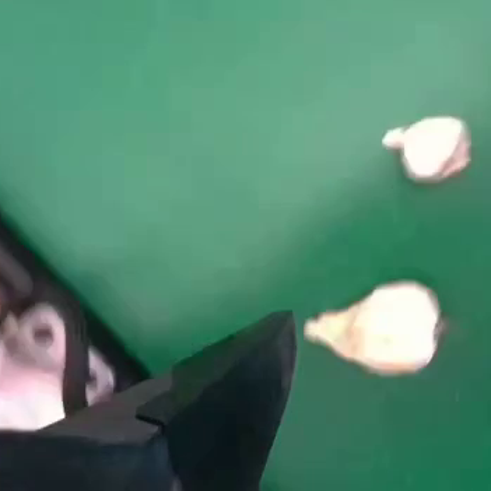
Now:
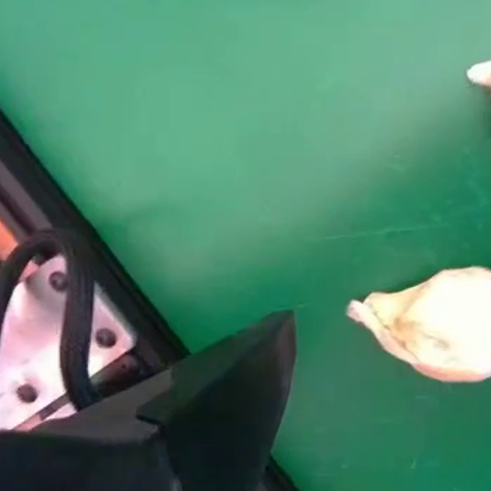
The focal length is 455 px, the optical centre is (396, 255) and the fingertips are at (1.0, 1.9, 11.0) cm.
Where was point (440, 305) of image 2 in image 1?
[380, 312]
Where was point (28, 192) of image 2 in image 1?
[9, 254]
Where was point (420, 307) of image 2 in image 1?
[364, 316]
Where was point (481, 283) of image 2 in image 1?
[409, 291]
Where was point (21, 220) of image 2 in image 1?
[1, 279]
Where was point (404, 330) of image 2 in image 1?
[354, 336]
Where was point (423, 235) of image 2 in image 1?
[358, 261]
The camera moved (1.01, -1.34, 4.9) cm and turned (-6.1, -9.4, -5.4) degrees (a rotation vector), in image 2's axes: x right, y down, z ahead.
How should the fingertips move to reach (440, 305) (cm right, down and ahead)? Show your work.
Same point in image 1: (380, 312)
Lens distortion: small
With the camera's turn undone = (380, 312) rotated by (6.1, 9.4, 5.4) degrees = (452, 265)
Disparity in y = 265 − 305 = -40 px
Pixels from centre = 265 − 255 = 10 px
Depth = (focal length × move down − pixels from centre × move ahead) / disparity = (455 × (-1.34) − 10 × 4.9) / (-40) = (-609.7 − 49) / (-40) = -658.7 / (-40) = 16.5 cm
Right of the camera = (x − centre x) × depth / focal length = (440 − 396) × 16.5 / 455 = 1.6 cm
Down from the camera = (y − centre y) × depth / focal length = (305 − 255) × 16.5 / 455 = 1.8 cm
Offset = (right, down, depth) − fingertips = (1.6, 1.8, 16.5) − (1.0, 1.9, 11.0) = (0.6, -0.1, 5.5) cm
Is that point where the fingertips would close? no
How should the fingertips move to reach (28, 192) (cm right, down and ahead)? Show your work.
Same point in image 1: (9, 254)
Lens distortion: small
With the camera's turn undone = (9, 254) rotated by (6.1, 9.4, 5.4) degrees = (124, 179)
Disparity in x = 124 − 28 = 96 px
Pixels from centre = 124 − 396 = -272 px
Depth = (focal length × move right − pixels from centre × move ahead) / disparity = (455 × 1.01 − (-272) × 4.9) / 96 = (459.55 − (-1332.8)) / 96 = 1792.35 / 96 = 18.7 cm
Right of the camera ≈ -15.4 cm
Down from the camera ≈ -2.6 cm
Offset = (right, down, depth) − fingertips = (-15.4, -2.6, 18.7) − (1.0, 1.9, 11.0) = (-16.4, -4.5, 7.7) cm
Is that point where the fingertips would close? no
